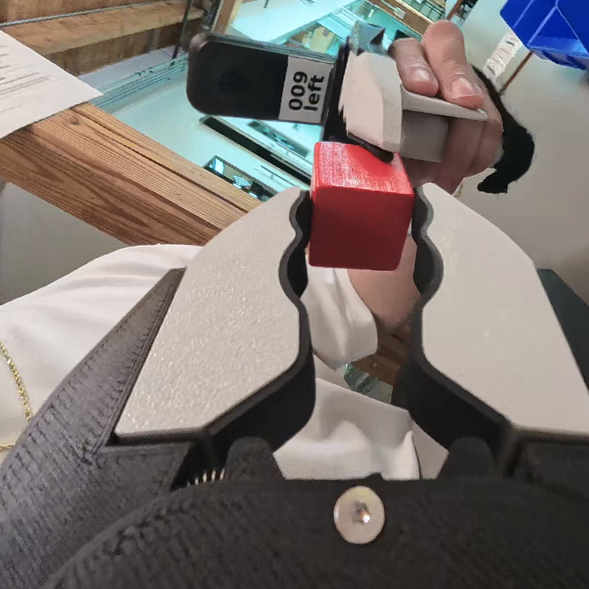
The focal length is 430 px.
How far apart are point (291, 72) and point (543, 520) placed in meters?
0.248

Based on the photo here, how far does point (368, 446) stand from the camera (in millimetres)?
380

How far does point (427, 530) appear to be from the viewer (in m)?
0.053

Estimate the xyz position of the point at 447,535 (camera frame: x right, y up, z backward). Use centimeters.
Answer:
(1.8, -2.6, -5.2)

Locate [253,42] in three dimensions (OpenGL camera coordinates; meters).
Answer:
(-0.023, 0.143, -0.226)

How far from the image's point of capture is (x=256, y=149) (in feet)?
15.571

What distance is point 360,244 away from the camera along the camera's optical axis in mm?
128

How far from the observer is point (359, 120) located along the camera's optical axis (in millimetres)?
138

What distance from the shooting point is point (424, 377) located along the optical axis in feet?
0.237

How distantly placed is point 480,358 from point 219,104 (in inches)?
8.74

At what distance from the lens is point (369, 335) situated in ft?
1.611

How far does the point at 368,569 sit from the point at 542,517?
2.1cm

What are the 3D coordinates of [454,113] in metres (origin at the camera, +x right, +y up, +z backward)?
(0.064, 0.072, -0.153)

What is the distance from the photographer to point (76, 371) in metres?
0.081

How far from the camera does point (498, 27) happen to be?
849mm
